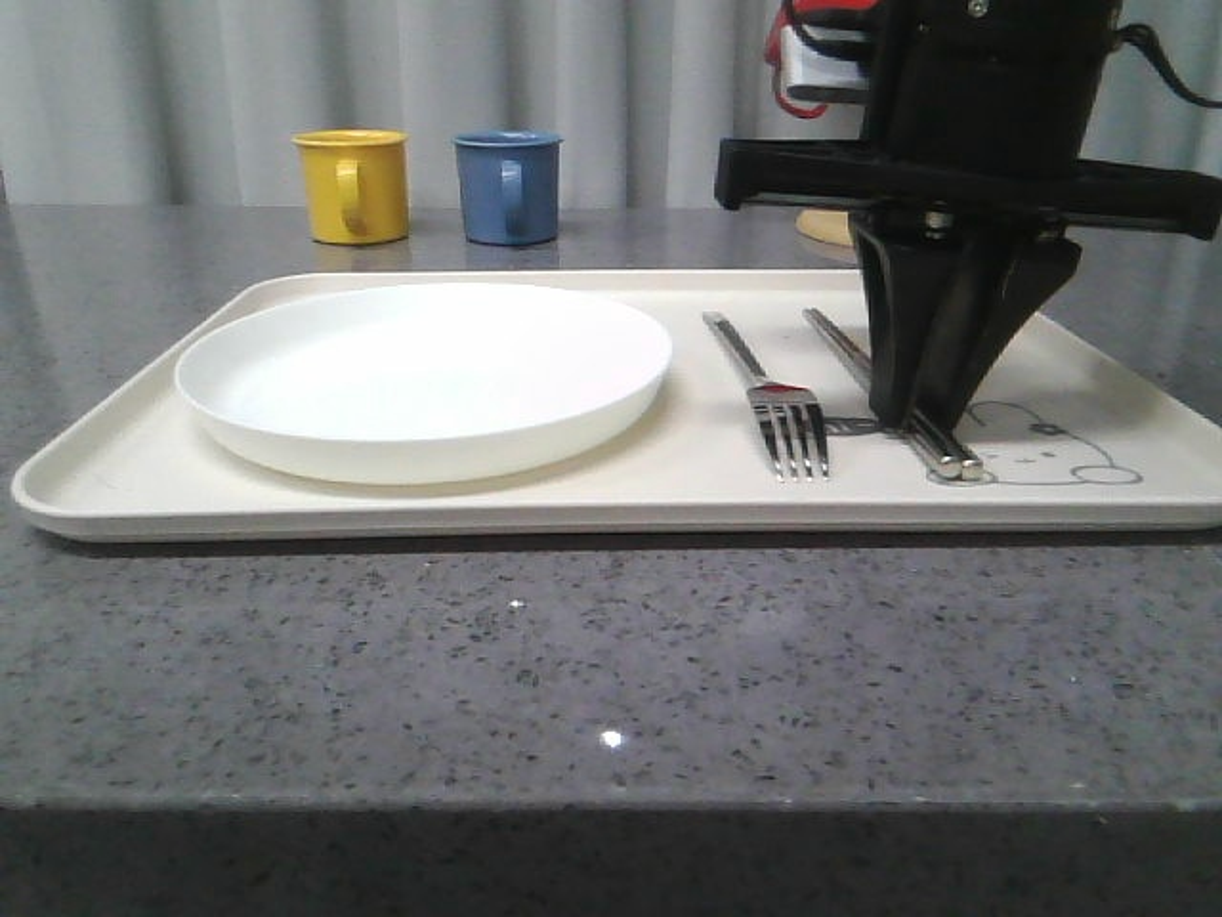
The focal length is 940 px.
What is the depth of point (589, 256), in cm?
78.5
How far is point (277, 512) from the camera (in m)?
0.258
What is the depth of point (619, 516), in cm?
26.1
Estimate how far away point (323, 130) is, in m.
0.764
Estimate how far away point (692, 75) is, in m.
0.728
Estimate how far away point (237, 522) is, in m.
0.259
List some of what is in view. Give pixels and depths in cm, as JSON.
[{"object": "white round plate", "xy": [262, 386], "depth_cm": 37.6}, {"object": "yellow enamel mug", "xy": [354, 178], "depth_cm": 60.6}, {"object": "blue enamel mug", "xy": [508, 180], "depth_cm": 60.0}]
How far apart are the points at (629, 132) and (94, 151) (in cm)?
43.6
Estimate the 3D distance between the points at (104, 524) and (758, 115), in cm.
65.6
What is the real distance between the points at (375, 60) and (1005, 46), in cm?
65.9
